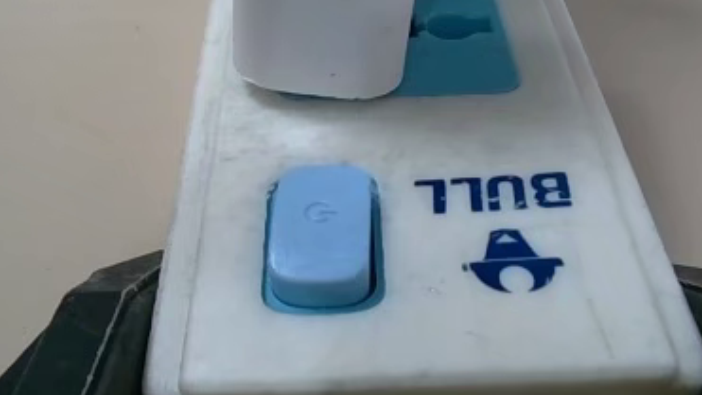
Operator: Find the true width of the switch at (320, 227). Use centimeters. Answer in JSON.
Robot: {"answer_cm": 1}
